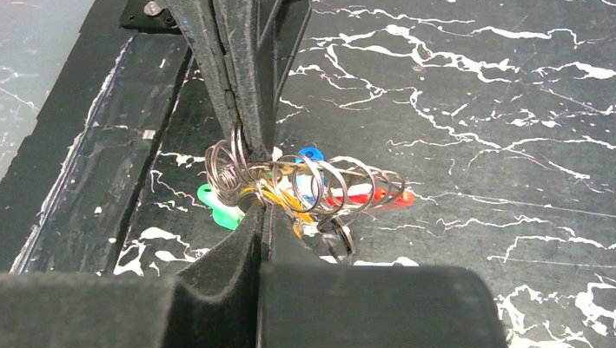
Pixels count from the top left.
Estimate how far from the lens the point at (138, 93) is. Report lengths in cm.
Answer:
About 33.7 centimetres.
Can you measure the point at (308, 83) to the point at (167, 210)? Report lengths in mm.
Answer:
About 158 millimetres apart.
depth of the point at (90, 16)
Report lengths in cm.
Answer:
Close to 37.9 centimetres.
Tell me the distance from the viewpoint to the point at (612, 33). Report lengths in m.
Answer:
0.334 metres.
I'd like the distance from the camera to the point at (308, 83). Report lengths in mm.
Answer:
327 millimetres or so.
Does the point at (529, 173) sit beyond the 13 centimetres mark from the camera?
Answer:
yes
